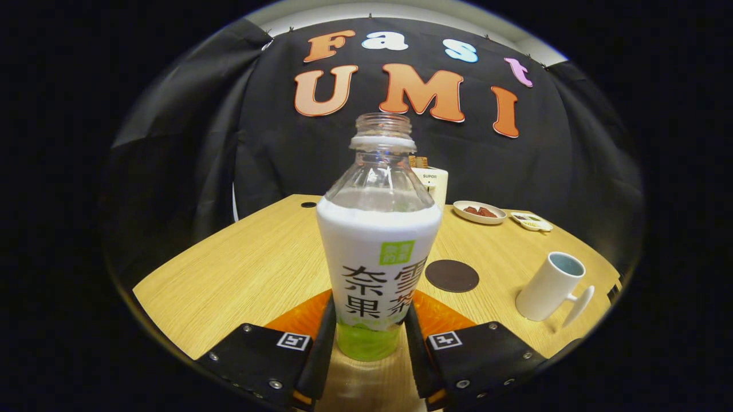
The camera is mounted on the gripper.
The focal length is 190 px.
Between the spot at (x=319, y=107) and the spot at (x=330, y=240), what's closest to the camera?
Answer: The spot at (x=330, y=240) is closer.
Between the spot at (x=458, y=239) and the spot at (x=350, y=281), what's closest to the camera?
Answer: The spot at (x=350, y=281) is closer.
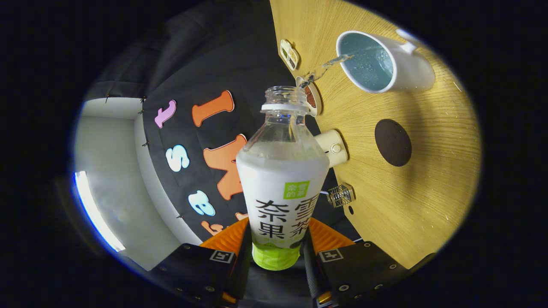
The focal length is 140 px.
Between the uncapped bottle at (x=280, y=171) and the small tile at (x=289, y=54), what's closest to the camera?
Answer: The uncapped bottle is closer.
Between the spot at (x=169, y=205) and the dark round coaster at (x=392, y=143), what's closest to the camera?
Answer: The dark round coaster at (x=392, y=143) is closer.
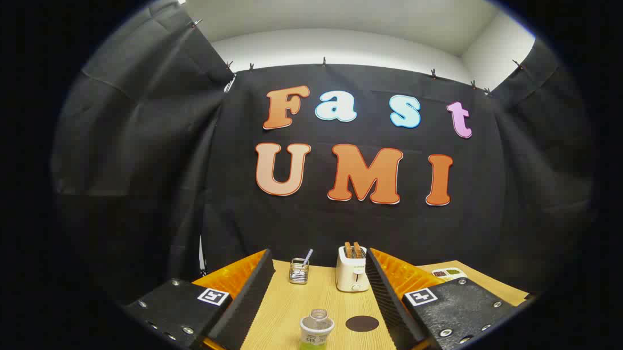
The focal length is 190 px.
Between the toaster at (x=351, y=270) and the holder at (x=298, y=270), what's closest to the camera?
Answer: The toaster is closer.
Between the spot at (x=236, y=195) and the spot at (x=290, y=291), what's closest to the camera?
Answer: The spot at (x=290, y=291) is closer.
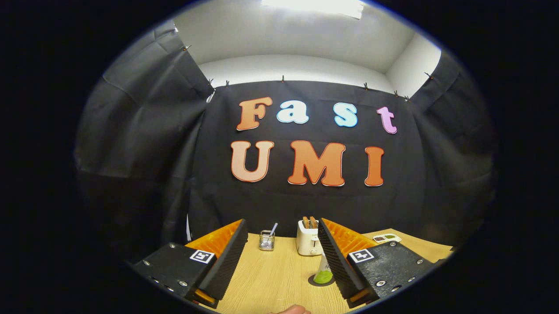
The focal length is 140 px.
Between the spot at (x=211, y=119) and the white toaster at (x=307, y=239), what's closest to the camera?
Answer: The white toaster at (x=307, y=239) is closer.
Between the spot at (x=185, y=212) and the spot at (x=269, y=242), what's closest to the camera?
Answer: The spot at (x=269, y=242) is closer.
